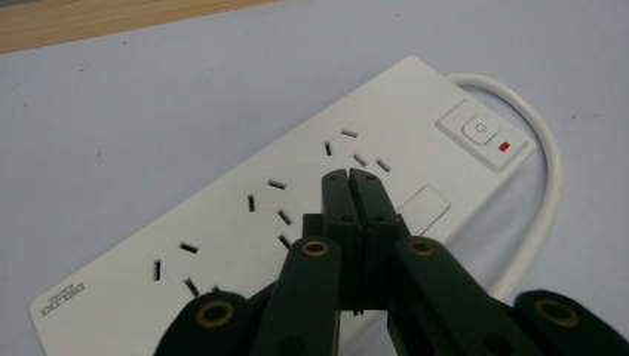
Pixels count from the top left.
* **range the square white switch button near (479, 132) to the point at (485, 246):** 5.6cm
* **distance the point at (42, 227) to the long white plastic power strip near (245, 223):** 10.7cm
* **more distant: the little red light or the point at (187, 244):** the little red light
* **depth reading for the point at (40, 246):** 15.2cm
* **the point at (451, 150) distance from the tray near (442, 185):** tray not found
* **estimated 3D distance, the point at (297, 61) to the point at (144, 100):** 10.0cm
